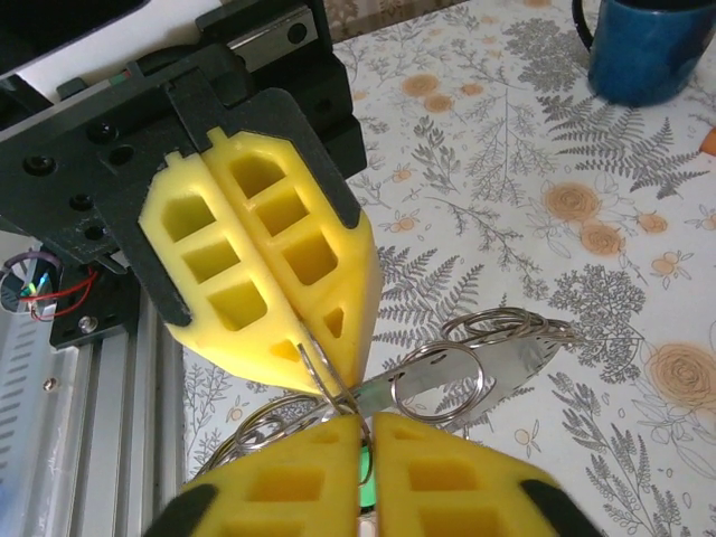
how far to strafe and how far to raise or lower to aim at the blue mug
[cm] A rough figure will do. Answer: Translate 23 cm right and 9 cm up.
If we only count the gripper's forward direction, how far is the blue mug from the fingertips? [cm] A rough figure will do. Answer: Something like 31 cm.
